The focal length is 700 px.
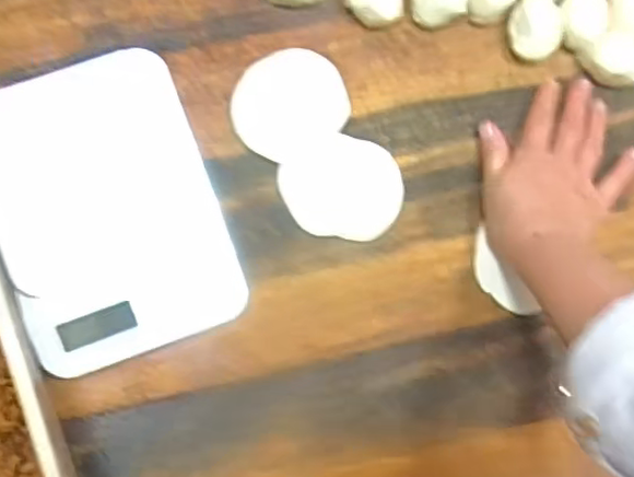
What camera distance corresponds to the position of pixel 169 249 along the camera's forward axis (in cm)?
49.1

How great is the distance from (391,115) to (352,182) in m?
0.063

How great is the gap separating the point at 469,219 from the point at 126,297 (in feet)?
0.858

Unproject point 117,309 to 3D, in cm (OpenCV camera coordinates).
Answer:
(-13.7, 4.8, 48.1)

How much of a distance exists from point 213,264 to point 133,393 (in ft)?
0.362

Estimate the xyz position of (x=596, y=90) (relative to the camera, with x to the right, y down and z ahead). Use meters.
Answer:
(0.225, -0.119, 0.565)

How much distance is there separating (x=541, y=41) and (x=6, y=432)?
47.5cm

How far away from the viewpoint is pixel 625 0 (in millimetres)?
550

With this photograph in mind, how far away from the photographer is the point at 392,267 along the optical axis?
0.536 m

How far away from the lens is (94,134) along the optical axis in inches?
19.16

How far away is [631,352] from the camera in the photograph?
0.353 m

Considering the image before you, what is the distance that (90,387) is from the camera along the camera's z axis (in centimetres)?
49.2

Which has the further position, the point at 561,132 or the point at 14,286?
the point at 561,132

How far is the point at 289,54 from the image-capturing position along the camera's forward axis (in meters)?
0.533

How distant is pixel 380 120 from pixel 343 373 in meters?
0.196

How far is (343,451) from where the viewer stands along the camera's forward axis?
20.40 inches

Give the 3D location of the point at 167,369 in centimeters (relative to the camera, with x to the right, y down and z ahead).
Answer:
(-10.9, 9.5, 51.0)

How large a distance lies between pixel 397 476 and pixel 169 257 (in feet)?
0.764

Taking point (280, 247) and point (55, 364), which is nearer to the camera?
point (55, 364)

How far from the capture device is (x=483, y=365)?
0.535 metres
